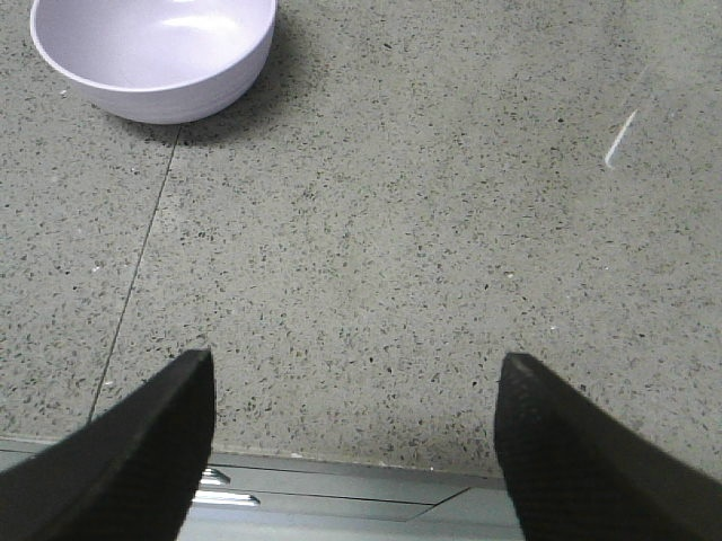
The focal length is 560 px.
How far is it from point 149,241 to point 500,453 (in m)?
0.247

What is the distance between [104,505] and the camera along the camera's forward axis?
0.217 feet

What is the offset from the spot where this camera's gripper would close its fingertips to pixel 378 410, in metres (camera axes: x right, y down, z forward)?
(0.008, 0.045, 0.148)

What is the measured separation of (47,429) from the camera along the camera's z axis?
260mm

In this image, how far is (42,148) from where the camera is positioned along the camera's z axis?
33.6cm

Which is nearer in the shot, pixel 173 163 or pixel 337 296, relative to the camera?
pixel 337 296

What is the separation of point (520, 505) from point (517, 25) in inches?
14.82

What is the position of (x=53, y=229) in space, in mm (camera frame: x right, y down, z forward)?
(-168, -13, 310)

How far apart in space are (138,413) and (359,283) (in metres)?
0.215

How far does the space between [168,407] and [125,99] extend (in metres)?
0.242

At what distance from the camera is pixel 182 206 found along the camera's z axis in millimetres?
320

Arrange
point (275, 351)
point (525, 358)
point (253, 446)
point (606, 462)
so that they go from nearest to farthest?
point (606, 462) < point (525, 358) < point (253, 446) < point (275, 351)

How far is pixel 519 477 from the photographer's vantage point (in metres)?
0.103

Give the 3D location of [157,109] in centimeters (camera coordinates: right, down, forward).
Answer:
(-10.9, -7.7, 30.1)

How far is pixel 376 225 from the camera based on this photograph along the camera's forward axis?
0.318 meters

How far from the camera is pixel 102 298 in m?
0.292

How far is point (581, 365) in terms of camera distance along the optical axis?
28.2 centimetres

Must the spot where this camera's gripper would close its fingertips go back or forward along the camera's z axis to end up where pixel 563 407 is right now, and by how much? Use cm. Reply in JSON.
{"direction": "back", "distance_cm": 2.8}

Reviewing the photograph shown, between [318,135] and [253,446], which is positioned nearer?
[253,446]

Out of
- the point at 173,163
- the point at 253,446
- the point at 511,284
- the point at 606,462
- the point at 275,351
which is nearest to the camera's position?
the point at 606,462

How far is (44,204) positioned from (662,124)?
0.378 meters

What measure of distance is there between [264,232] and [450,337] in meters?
0.117

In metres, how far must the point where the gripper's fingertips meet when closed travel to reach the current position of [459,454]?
0.159

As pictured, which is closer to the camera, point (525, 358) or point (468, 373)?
point (525, 358)

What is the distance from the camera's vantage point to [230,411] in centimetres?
26.6

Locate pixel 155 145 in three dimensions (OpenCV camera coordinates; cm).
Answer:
(-12.4, -6.5, 33.9)

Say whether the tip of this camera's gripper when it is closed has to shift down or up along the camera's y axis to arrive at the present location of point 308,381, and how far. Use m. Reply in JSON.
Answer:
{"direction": "down", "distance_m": 0.033}
